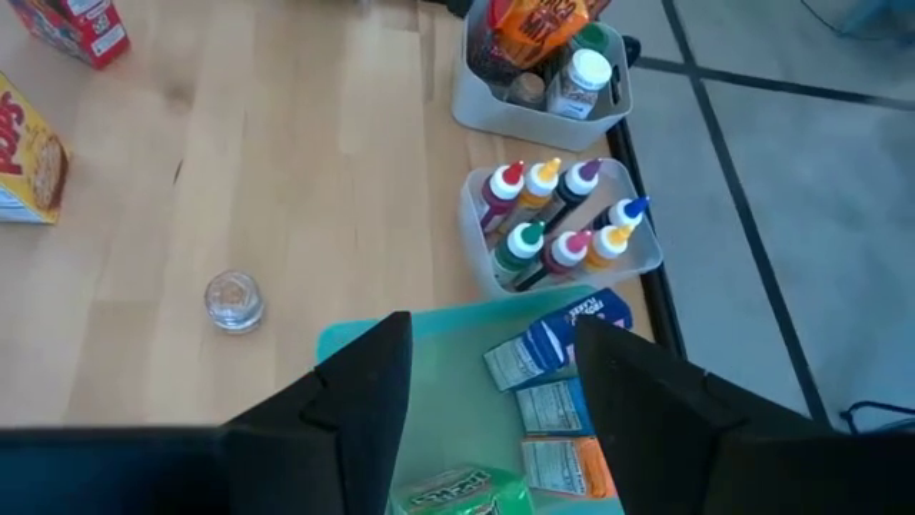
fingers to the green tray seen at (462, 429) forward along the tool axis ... 9 inches
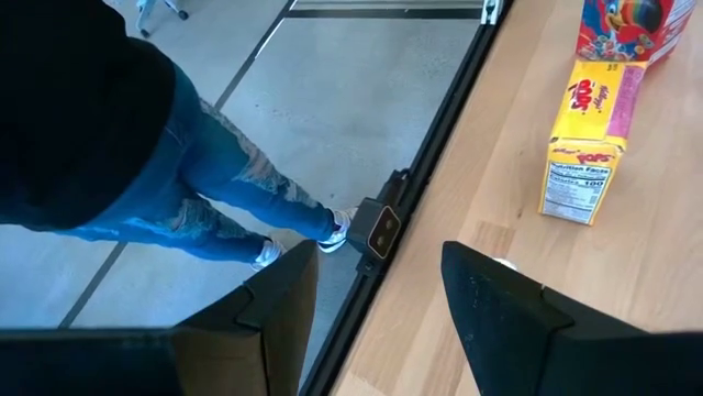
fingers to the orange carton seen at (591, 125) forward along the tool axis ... 5 inches
